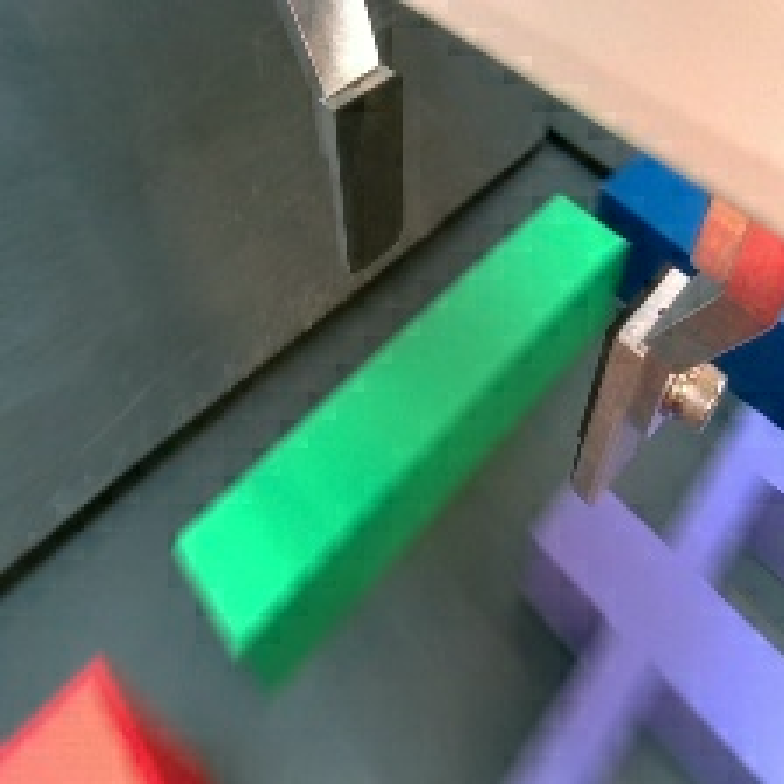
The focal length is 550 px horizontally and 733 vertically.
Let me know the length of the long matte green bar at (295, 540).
Around 0.198 m, longest side.
